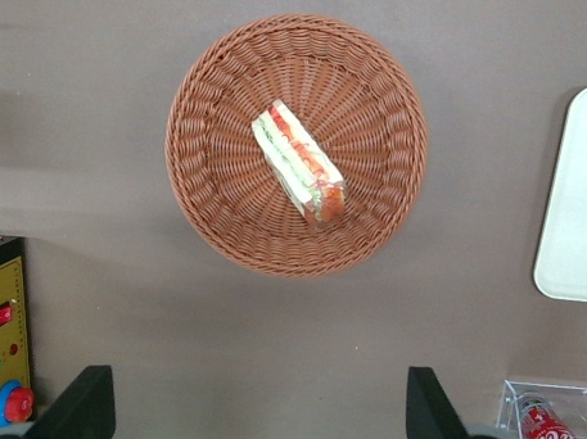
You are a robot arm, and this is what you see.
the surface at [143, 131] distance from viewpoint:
62 centimeters.
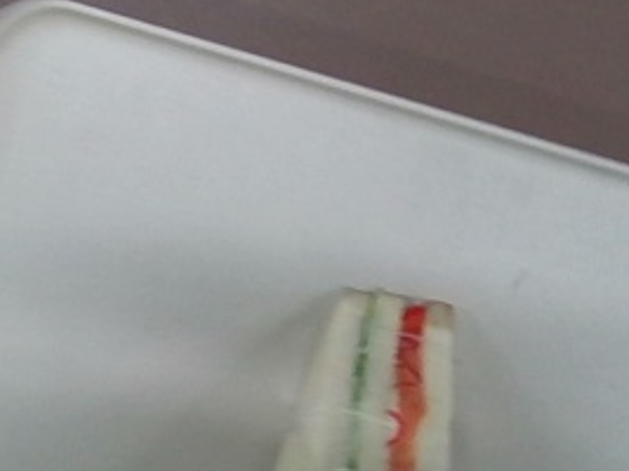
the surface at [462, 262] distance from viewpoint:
39 centimeters.
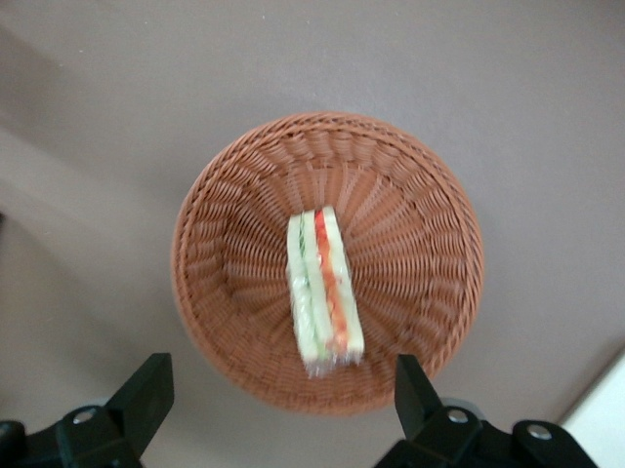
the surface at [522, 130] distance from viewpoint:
37 centimeters.
